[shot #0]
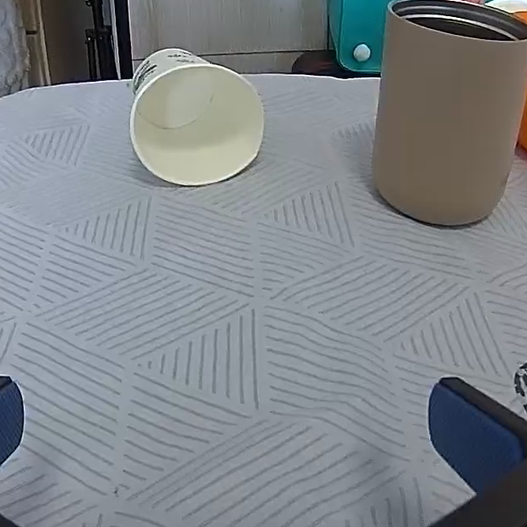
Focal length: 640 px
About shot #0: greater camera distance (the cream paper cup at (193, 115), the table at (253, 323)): the cream paper cup
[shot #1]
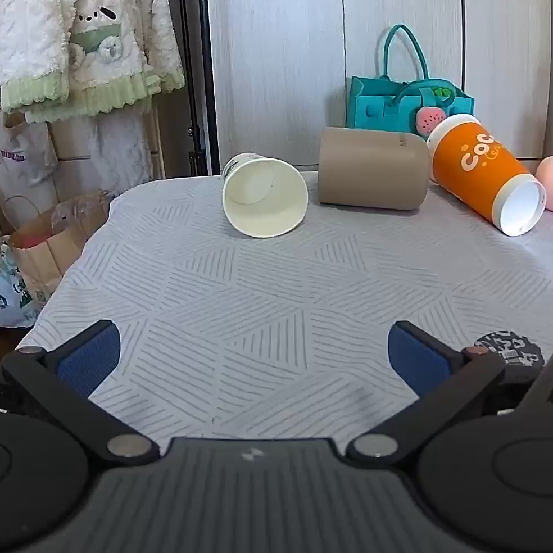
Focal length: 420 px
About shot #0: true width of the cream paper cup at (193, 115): 2.9 inches
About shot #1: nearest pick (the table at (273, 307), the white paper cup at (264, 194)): the table
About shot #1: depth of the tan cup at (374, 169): 14.6 inches
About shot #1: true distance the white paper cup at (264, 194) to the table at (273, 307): 4.6 inches
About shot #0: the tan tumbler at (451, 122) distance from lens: 11.0 inches
